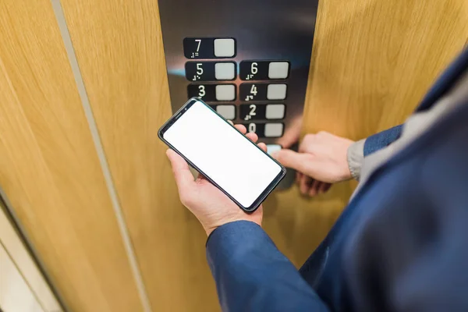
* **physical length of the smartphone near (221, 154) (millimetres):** 140
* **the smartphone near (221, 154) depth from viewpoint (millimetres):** 674
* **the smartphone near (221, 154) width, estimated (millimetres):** 63
